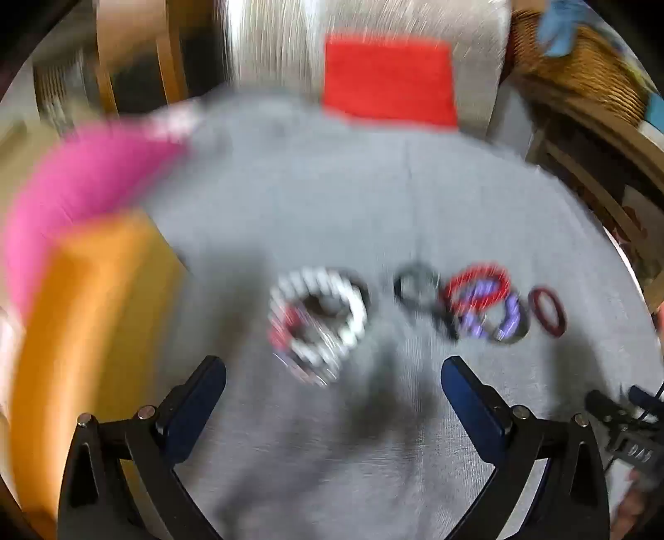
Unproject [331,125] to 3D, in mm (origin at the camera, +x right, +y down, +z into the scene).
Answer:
(-1, -351, 481)

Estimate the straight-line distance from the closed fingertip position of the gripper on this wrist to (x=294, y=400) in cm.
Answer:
5.2

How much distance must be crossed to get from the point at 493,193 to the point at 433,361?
0.299 meters

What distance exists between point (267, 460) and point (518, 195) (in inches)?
18.56

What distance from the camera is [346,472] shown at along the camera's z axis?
0.120 meters

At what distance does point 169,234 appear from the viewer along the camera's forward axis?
273 millimetres

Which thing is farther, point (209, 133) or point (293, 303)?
point (209, 133)

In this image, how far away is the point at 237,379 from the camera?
163mm

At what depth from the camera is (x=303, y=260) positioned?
0.750 feet

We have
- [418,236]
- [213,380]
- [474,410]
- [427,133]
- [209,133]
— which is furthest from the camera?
[427,133]

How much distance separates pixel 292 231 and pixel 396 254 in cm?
10.7

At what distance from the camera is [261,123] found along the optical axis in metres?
0.412

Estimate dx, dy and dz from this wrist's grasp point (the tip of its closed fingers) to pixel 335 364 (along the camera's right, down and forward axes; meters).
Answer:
(0.003, 0.019, 0.037)

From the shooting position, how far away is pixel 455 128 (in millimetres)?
562

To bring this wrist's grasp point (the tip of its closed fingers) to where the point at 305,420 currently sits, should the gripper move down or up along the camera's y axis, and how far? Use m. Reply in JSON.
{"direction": "down", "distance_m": 0.050}

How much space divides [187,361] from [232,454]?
8.1 centimetres

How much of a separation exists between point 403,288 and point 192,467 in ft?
0.686

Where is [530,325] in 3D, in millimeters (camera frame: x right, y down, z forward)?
(175, 35, 172)

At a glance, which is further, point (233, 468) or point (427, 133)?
point (427, 133)

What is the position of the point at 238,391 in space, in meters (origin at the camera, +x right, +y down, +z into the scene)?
(-0.064, 0.073, 0.157)

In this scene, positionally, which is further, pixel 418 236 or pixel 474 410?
pixel 418 236

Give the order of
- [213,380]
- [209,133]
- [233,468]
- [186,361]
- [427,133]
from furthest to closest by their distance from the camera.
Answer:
[427,133] → [209,133] → [186,361] → [233,468] → [213,380]

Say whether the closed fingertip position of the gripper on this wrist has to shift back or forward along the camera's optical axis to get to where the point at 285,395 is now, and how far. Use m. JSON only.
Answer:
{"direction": "forward", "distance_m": 0.024}

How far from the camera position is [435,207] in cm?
27.5

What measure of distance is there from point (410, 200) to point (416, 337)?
180 millimetres

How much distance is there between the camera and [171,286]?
0.181 meters

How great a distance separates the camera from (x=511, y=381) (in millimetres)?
144
